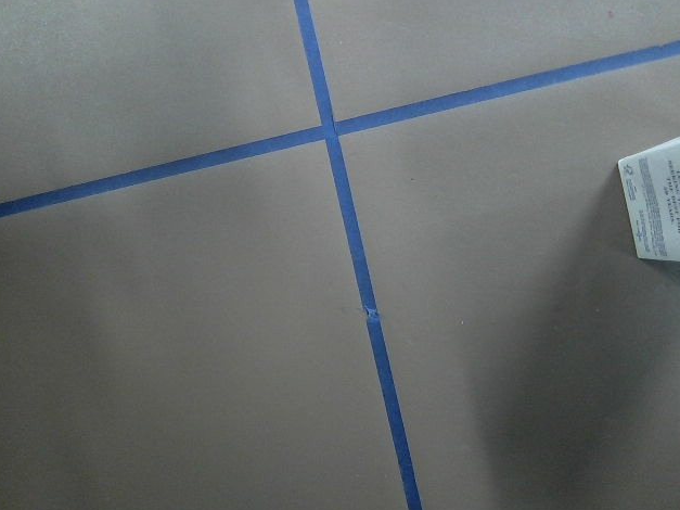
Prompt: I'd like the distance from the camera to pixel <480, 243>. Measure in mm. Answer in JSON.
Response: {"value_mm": 369}

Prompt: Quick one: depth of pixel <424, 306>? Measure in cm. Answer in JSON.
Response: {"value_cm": 37}

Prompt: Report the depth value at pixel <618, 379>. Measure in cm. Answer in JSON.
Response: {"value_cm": 37}

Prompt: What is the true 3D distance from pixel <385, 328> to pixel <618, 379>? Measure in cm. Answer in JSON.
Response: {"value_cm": 17}

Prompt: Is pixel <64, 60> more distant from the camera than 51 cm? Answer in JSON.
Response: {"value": false}

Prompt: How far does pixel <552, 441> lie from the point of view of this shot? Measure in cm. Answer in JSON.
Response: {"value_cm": 37}

